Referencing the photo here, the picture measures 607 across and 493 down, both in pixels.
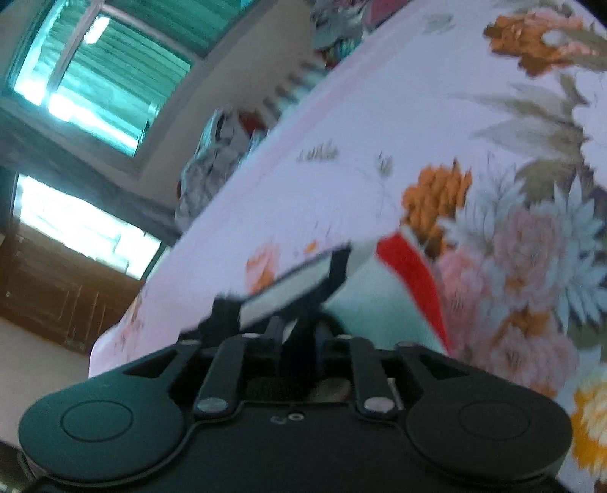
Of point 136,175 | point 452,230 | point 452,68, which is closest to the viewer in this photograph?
point 452,230

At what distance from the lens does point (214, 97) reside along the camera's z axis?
1445mm

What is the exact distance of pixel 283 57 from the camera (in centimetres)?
135.0

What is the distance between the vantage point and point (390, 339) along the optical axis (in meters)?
0.139

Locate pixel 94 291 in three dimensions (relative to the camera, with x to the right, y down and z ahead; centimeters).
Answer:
(-181.5, 28.5, 203.1)

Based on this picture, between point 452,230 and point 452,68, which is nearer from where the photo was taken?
point 452,230

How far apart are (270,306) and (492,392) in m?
0.190

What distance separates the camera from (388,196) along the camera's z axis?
0.647 ft

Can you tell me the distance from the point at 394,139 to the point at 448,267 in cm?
12.4

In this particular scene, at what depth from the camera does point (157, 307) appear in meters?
0.466

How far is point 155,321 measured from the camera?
1.468 feet

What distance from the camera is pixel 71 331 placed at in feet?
5.497

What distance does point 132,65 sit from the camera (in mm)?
1945

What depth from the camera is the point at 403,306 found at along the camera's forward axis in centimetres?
14.1

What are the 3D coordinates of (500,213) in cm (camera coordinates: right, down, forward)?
(11.5, -2.6, 12.9)

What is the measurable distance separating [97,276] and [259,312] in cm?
262.3

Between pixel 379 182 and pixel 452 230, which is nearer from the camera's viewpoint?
pixel 452 230

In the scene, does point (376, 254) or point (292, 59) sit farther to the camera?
point (292, 59)

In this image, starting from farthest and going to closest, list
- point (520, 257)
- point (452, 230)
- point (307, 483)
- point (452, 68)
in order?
1. point (452, 68)
2. point (452, 230)
3. point (520, 257)
4. point (307, 483)

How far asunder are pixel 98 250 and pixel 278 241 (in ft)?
13.712

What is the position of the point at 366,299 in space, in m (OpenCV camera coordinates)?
(0.039, 0.023, 0.157)

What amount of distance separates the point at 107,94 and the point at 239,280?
3.107 meters

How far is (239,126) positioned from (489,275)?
134.2cm
